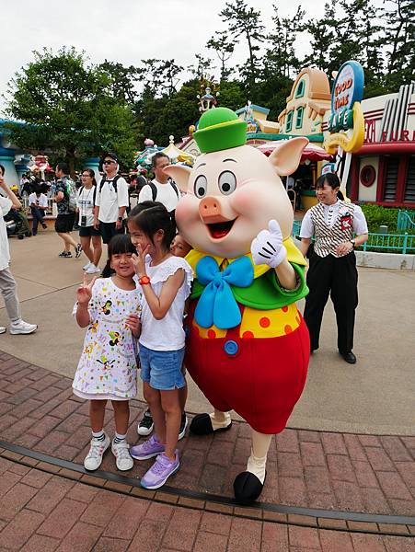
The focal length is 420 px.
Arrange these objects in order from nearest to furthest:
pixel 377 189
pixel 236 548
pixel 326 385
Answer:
1. pixel 236 548
2. pixel 326 385
3. pixel 377 189

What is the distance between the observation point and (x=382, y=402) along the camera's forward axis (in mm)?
3197

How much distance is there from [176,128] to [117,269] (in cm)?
3715

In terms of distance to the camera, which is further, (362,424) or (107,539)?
(362,424)

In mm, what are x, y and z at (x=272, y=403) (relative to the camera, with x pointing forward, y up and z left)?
(2059, -631, -323)

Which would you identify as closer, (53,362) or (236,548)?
(236,548)

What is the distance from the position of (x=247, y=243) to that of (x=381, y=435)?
1765 mm

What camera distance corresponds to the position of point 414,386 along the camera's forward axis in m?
3.44

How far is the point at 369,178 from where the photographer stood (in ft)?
41.1

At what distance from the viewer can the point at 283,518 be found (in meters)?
2.10

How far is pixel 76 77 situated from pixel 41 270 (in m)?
11.9

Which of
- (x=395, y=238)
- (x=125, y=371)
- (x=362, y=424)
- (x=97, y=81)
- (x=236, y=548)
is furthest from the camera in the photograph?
(x=97, y=81)

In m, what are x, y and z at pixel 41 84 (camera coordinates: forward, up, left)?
(15.67, 7.23, 6.24)

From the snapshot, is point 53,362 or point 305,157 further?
point 305,157

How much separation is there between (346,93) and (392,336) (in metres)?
5.67

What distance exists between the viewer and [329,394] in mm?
3318

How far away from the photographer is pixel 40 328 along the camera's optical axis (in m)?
4.52

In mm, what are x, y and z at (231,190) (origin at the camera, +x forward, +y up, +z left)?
(2010, 411, -116)

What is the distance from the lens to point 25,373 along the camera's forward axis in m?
3.54

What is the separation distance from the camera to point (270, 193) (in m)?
1.94

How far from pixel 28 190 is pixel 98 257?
822 cm

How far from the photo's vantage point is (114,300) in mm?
2193

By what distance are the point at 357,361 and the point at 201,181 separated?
2.65 m
